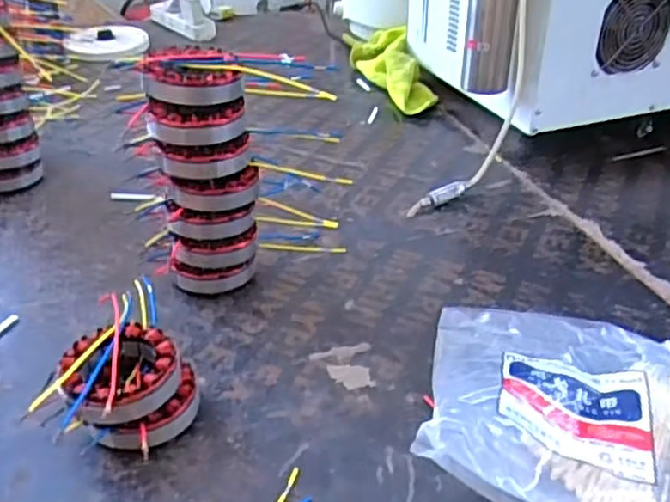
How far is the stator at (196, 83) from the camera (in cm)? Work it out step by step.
Opposite edges: (143, 77), (242, 77)
Real span ≈ 8.7 cm
Span in the image = 242 − 143 = 99 px
Focal length ≈ 670 px
Distance = focal length × real span / span in the image = 670 × 8.7 / 99 = 58.9 cm
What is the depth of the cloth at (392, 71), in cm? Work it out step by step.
Opposite edges: (375, 31), (414, 115)
Real span ≈ 16.3 cm
Span in the image = √((414 − 375)² + (115 − 31)²) = 93 px
Distance = focal length × real span / span in the image = 670 × 16.3 / 93 = 117.4 cm
